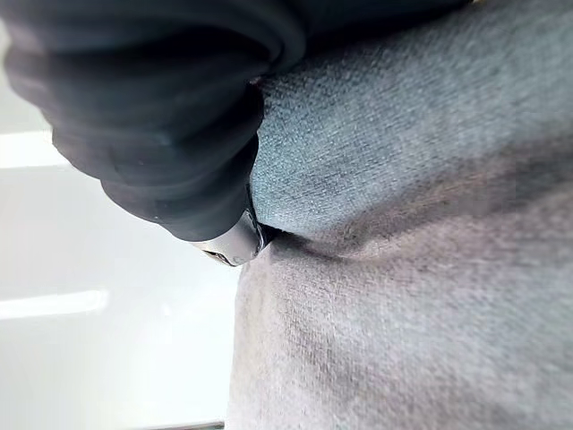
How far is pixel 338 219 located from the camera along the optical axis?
7.2 centimetres

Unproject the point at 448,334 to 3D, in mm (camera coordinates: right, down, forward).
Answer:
(31, 20, 49)

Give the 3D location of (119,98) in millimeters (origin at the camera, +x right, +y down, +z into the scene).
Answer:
(-22, -18, 37)

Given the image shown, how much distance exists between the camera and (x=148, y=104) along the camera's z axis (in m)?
0.039

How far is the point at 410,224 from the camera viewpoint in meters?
0.060

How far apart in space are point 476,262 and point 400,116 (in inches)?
1.21

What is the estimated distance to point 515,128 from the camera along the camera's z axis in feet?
0.149

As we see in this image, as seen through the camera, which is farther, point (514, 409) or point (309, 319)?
point (309, 319)

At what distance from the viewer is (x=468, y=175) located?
0.052 m

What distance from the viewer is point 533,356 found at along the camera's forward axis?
40 mm

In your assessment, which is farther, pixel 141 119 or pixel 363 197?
pixel 363 197

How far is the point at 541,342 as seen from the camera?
4.0 cm

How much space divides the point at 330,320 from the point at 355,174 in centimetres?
3.9

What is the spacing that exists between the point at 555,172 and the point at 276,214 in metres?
0.061

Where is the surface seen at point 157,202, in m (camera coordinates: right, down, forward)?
(-0.028, -0.005, 0.061)

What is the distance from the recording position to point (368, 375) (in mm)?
61

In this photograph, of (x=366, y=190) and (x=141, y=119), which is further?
(x=366, y=190)

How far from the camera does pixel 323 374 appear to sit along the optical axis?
0.238ft

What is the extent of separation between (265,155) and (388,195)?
0.032 m

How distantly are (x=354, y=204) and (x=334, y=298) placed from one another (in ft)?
0.085

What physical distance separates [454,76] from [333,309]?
0.057 metres
